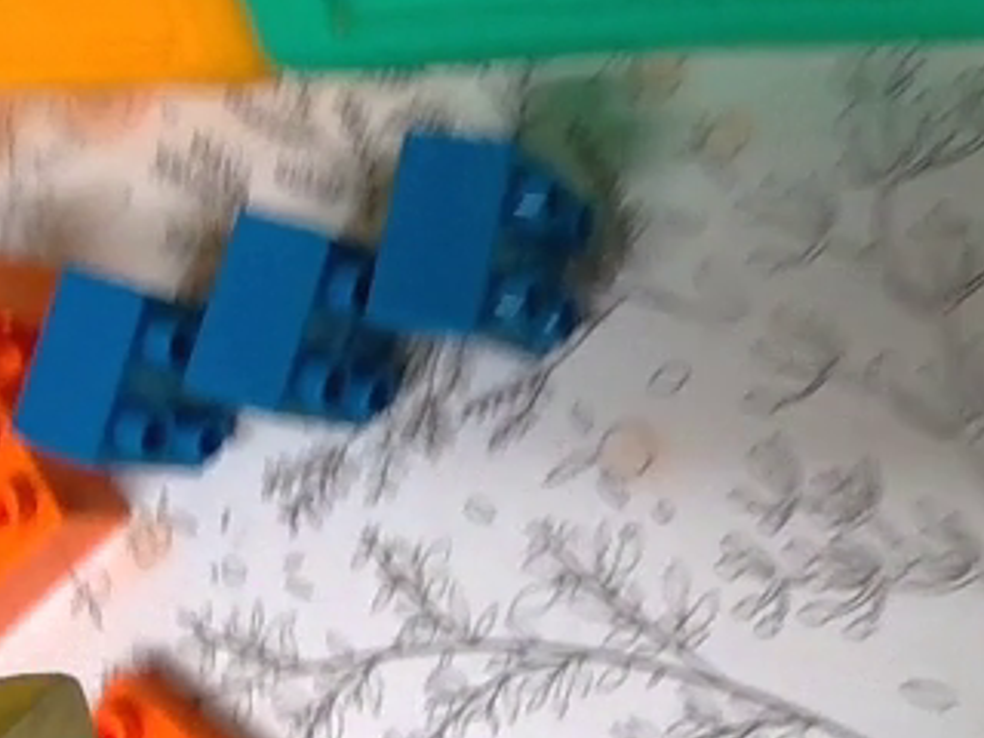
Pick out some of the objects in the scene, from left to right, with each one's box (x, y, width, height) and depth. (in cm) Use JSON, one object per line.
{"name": "blue toy brick", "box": [12, 271, 222, 196], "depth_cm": 20.1}
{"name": "blue toy brick", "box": [184, 212, 219, 212], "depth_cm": 19.1}
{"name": "blue toy brick", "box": [366, 132, 227, 222], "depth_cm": 18.2}

